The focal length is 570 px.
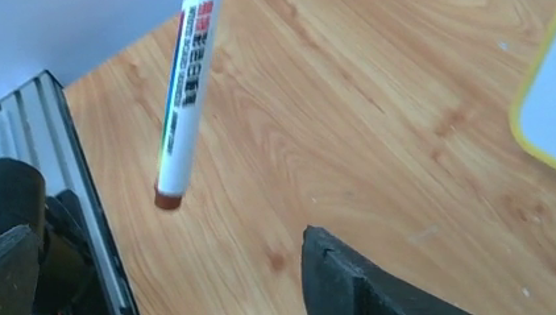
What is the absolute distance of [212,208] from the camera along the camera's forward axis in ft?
1.555

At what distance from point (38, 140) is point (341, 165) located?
343 mm

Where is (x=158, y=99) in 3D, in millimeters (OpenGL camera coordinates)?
(-123, 60, -574)

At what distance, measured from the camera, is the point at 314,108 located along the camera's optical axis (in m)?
0.501

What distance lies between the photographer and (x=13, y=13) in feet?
1.978

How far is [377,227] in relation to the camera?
42.0cm

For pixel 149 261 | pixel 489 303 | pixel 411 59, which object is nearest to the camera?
pixel 489 303

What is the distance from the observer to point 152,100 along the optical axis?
0.576m

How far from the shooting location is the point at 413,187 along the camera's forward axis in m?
0.429

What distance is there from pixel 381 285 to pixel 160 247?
384 mm

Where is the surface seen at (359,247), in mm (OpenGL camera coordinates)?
(56, -64, -415)

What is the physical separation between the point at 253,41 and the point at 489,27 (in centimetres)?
21.3

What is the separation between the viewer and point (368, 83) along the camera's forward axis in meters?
0.497

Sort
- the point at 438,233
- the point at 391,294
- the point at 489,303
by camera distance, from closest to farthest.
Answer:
the point at 391,294, the point at 489,303, the point at 438,233

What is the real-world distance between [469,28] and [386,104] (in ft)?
0.315

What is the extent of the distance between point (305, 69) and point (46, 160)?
0.284 m

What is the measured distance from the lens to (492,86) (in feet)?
1.500

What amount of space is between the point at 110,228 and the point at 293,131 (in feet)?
0.607

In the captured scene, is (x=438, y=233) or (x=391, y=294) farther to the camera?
(x=438, y=233)

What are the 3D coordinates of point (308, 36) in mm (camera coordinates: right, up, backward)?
(28, 116, -554)

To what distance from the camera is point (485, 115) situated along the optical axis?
44.5 centimetres

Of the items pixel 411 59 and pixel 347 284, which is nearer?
pixel 347 284

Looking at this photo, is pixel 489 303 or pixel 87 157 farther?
pixel 87 157
